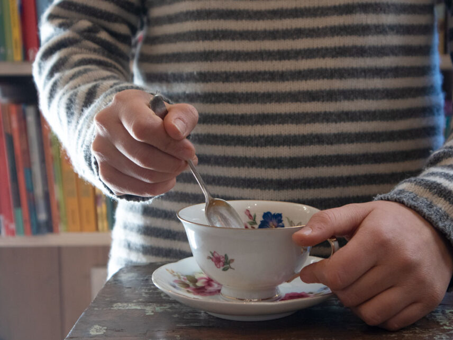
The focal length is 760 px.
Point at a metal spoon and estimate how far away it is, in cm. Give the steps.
Pixel: (211, 204)
Edges: (153, 96), (233, 227)
Span in pixels = √((233 − 153)² + (227 − 96)²) = 153 px
True span ≈ 13.0 cm
Depth = focal length × true span / span in pixels = 760 × 13.0 / 153 = 64.6 cm
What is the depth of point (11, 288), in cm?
132.5
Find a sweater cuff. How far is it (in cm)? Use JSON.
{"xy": [442, 227], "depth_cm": 57.7}
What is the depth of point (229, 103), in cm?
75.8
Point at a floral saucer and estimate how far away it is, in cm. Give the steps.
Pixel: (217, 306)
Edges: (154, 284), (329, 296)
Span in pixels = √((329 − 154)² + (296 − 284)²) = 175 px
True span ≈ 13.9 cm
Depth = focal length × true span / span in pixels = 760 × 13.9 / 175 = 60.4 cm
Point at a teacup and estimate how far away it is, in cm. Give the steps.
Pixel: (249, 247)
Edges: (192, 249), (332, 247)
Span in pixels = √((332 − 192)² + (249 − 247)²) = 140 px
True span ≈ 10.8 cm
Depth = focal length × true span / span in pixels = 760 × 10.8 / 140 = 58.6 cm
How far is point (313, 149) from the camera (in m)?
0.747
